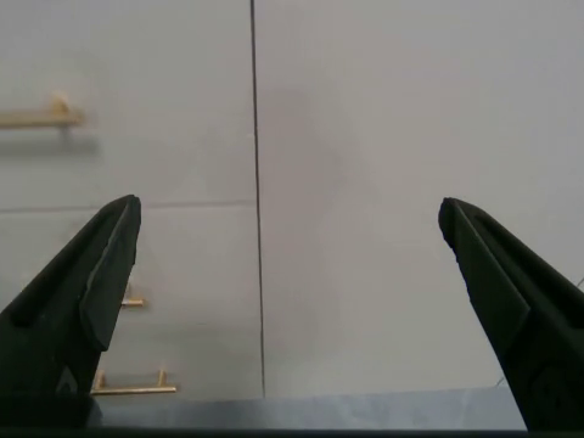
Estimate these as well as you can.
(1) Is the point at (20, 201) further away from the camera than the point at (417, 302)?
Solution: Nope
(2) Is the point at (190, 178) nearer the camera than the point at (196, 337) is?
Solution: Yep
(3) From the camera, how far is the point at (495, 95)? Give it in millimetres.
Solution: 339
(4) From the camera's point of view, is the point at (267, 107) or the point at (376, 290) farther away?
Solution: point at (376, 290)
